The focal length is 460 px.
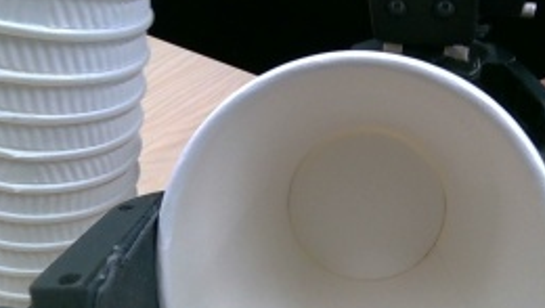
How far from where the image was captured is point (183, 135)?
422 millimetres

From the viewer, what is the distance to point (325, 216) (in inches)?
4.82

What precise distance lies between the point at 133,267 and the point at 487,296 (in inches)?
2.72

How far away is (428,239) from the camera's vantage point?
0.119 metres

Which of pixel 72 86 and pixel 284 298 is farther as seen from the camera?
pixel 72 86

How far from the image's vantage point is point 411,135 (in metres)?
0.099

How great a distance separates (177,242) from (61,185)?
110 mm

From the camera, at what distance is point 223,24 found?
0.739m

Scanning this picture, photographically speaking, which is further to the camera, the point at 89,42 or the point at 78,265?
the point at 89,42

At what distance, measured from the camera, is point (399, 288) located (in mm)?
117

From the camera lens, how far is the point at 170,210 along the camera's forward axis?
0.084 meters

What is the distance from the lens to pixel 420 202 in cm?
11.5

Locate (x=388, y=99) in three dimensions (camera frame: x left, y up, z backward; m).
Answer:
(-0.022, 0.010, -0.087)

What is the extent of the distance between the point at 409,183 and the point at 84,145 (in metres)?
0.122

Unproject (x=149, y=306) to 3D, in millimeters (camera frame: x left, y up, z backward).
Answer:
(22, -28, -83)

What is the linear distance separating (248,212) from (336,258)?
0.037m

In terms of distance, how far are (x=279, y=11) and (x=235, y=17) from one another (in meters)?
0.072

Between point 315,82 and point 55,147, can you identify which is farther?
point 55,147

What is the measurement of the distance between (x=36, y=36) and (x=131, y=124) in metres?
0.052

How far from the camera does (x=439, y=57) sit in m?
0.194

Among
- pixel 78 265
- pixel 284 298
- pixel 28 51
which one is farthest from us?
pixel 28 51

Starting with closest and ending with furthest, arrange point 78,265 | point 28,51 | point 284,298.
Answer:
point 78,265
point 284,298
point 28,51

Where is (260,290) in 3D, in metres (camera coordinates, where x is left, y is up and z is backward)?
(0.003, -0.032, -0.105)
